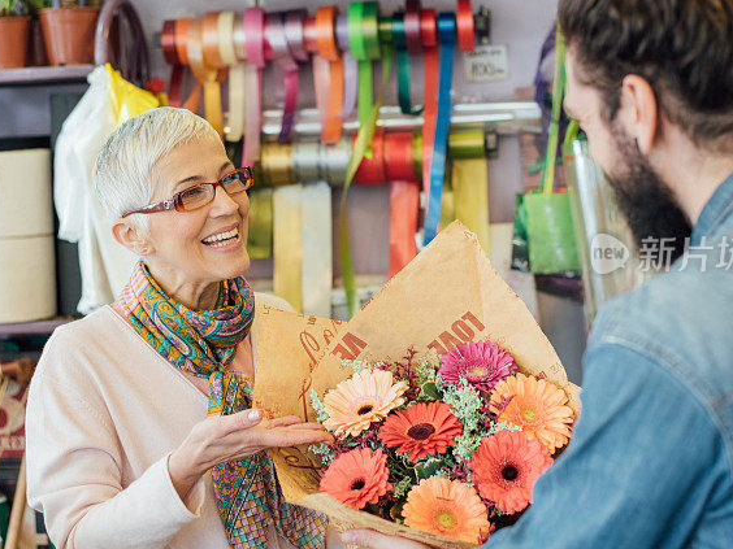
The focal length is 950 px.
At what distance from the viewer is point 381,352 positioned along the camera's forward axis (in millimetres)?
1406

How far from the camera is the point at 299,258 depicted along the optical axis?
3000mm

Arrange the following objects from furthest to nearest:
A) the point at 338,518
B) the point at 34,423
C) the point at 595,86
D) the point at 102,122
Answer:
1. the point at 102,122
2. the point at 34,423
3. the point at 338,518
4. the point at 595,86

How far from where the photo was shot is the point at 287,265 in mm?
3002

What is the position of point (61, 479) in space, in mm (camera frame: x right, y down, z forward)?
(-472, 318, 1478)

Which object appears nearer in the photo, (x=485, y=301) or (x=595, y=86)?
(x=595, y=86)

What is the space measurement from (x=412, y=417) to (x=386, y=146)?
5.50 feet

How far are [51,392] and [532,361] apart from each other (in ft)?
2.51

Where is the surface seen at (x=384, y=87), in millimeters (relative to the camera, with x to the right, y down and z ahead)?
(53, -567, 2871)

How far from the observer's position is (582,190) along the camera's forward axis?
8.84 ft

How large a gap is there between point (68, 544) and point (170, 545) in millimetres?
170

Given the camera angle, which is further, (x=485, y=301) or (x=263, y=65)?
(x=263, y=65)

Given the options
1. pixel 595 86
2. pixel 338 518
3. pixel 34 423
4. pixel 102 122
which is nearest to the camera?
pixel 595 86

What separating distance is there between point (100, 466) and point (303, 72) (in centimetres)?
183

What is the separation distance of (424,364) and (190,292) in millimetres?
531

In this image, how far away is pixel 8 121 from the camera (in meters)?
3.24

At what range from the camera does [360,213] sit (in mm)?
3074

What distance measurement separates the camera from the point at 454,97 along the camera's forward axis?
117 inches

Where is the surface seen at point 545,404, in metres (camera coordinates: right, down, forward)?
(0.24, 0.17, 1.28)

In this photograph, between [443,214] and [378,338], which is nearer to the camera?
[378,338]

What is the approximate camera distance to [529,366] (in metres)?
1.37

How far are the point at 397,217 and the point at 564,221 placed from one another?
0.51m

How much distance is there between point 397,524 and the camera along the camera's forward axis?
1.16m
